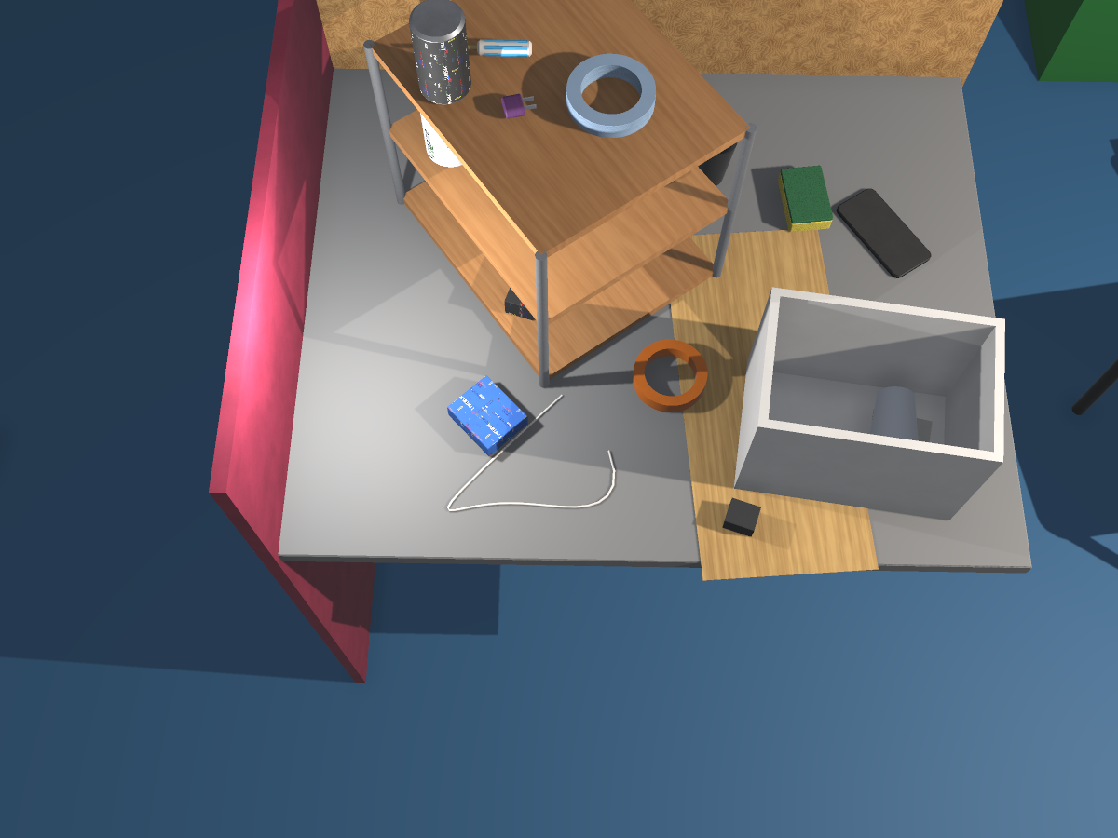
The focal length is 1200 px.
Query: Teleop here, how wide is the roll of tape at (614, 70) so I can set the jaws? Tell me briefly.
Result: roughly 0.11 m
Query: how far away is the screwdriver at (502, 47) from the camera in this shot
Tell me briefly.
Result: It's roughly 1.52 m from the lens.
